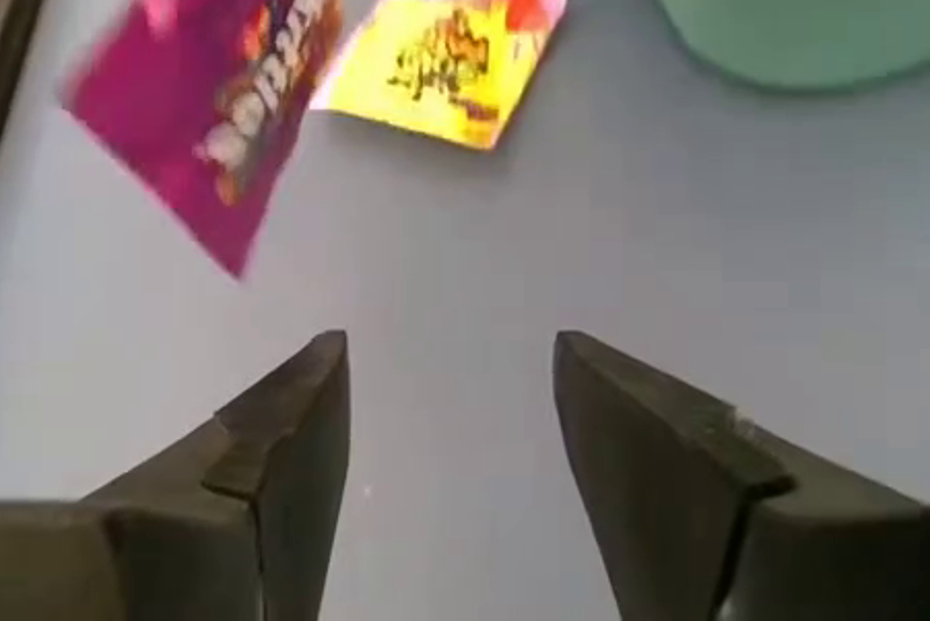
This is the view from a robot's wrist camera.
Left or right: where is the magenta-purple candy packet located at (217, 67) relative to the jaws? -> Left, judging by the image.
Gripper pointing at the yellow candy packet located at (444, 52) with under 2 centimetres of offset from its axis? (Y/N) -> N
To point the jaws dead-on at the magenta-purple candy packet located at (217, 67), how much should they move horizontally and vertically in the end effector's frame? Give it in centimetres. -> It's 4.8 centimetres to the left and 4.5 centimetres up.
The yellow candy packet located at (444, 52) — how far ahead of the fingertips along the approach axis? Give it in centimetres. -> Estimated 17.0 centimetres.
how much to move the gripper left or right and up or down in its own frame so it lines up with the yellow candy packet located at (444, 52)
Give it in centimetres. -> The sideways and vertical offset from the gripper's axis to the yellow candy packet located at (444, 52) is 0.7 centimetres to the right and 4.1 centimetres up.
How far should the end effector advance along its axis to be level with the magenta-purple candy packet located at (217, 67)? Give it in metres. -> Estimated 0.048 metres.
